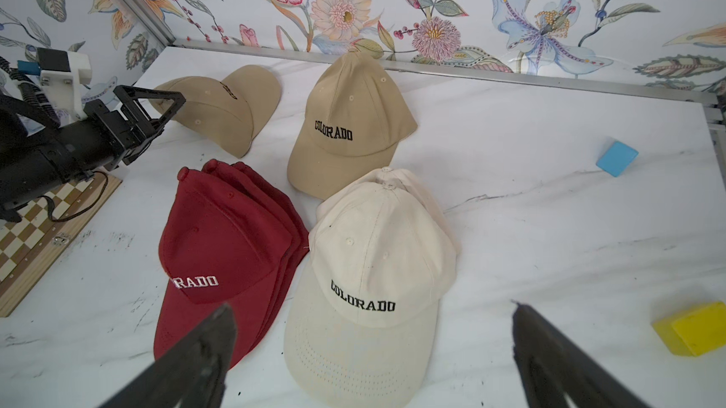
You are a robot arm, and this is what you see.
**To slide the yellow block near (703, 327) away from the centre of the photo, which side of it should you push on, left or right? Answer in JSON.**
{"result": "left"}

**Splitting the picture with one vertical line so the soft tan cloth baseball cap near (377, 276) and the yellow block near (703, 327) land on different sides, which side gets the soft tan cloth baseball cap near (377, 276): right or left? Answer in JSON.**
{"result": "left"}

